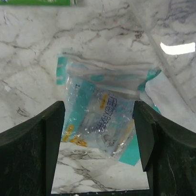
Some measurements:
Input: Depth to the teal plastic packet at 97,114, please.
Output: Along the camera's viewing axis, the teal plastic packet at 97,114 is 17.6 centimetres out.
